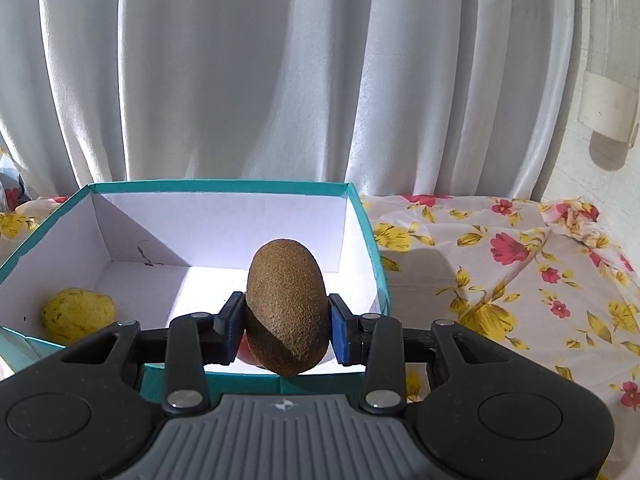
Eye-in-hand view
**Give me the depth of the yellow fruit. Answer in a sentence.**
The z-distance from the camera to the yellow fruit is 24.1 cm.

**From where this photo was taken, how far away is the brown kiwi? Answer in a sentence.**
The estimated depth of the brown kiwi from the camera is 11.5 cm.

**open gripper how much for the brown kiwi? Answer in a sentence.**
The brown kiwi has a width of 3.1 cm.

**Tell me how far into the scene the white curtain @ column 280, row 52 sits, measured from the camera. Answer in a sentence.**
Measured from the camera, the white curtain is 42.1 cm away.

